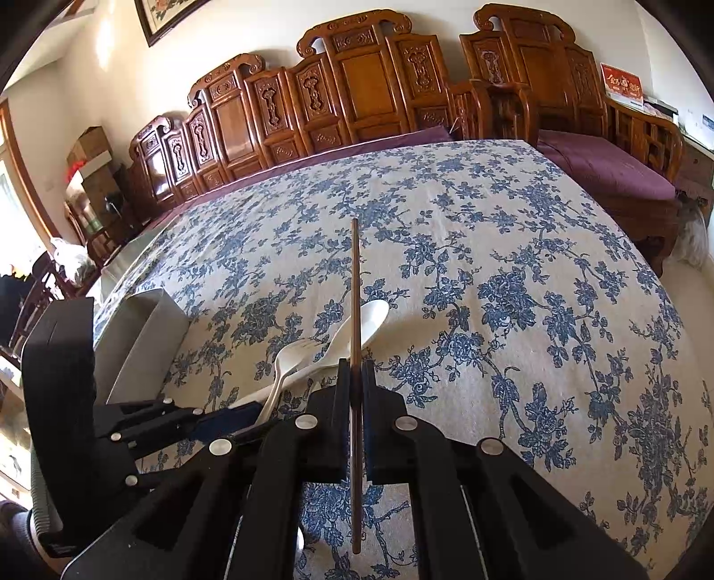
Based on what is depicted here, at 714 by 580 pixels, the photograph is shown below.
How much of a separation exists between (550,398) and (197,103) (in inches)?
70.23

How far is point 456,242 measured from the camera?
0.264 m

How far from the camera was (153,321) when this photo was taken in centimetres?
23.3

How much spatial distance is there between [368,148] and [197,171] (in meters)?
1.044

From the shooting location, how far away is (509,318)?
186mm

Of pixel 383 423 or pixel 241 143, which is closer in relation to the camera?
pixel 383 423

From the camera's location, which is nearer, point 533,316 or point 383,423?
point 383,423

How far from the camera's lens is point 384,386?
18.0 centimetres

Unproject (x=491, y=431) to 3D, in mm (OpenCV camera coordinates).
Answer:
(82, 78, 138)

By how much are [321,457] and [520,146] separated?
2.027 feet

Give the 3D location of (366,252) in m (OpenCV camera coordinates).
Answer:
(0.012, -0.052, 0.291)

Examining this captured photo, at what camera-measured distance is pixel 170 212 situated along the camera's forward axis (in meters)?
1.369

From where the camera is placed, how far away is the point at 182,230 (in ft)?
1.896

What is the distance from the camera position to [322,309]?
9.74 inches

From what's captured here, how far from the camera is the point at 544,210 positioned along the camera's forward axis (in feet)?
0.869

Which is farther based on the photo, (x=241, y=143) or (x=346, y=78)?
(x=241, y=143)

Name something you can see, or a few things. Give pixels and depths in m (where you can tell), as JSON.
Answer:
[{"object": "purple cushioned bench", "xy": [607, 174]}, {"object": "fork", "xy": [286, 362], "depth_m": 0.196}, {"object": "brown chopstick", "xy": [355, 290]}]

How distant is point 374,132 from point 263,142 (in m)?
0.554
